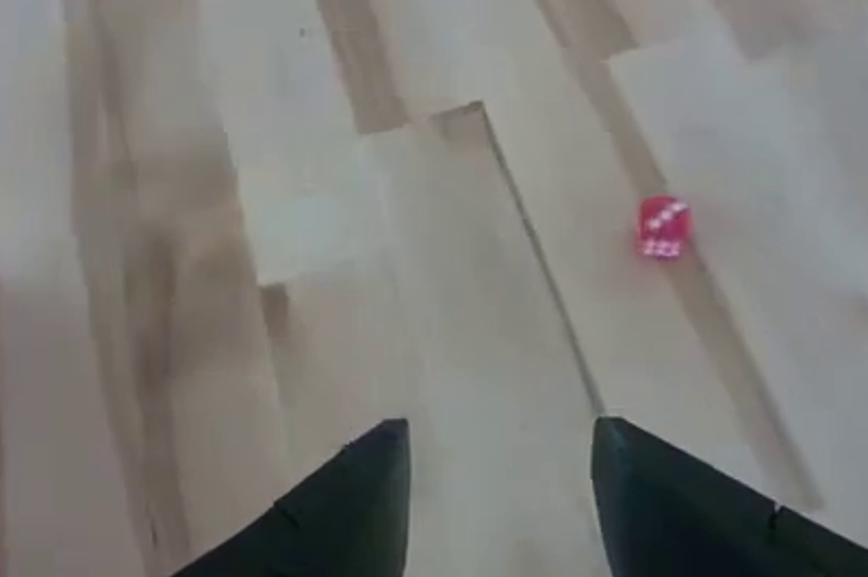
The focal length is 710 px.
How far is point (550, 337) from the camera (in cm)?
20.3
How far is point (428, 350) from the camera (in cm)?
20.6
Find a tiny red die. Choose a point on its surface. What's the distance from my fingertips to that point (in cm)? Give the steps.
Where the fingertips would meet: pixel (507, 444), depth ~ 11.0 cm
Tiny red die: pixel (660, 228), depth ~ 19.8 cm
Ahead = object depth - fingertip depth = 19.8 - 11.0 = 8.8 cm
Right of the fingertips ~ 5.1 cm
Down from the fingertips ~ -4.5 cm
Total distance = sqrt(ahead**2 + right**2 + down**2) = sqrt(8.8**2 + 5.1**2 + (-4.5)**2) = 11.1 cm
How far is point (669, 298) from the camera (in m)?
0.202
